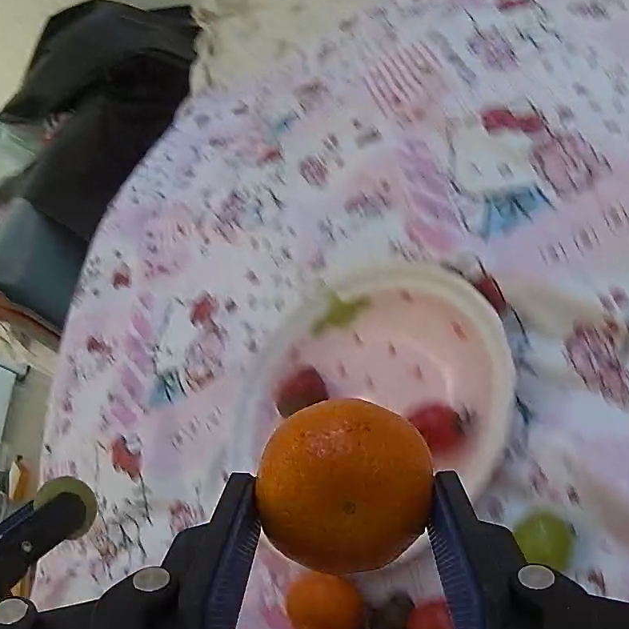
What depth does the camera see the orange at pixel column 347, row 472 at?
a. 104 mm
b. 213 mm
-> a
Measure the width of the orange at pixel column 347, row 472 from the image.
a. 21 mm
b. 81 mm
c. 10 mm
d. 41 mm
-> d
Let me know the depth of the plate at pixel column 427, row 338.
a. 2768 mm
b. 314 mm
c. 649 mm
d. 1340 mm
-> b
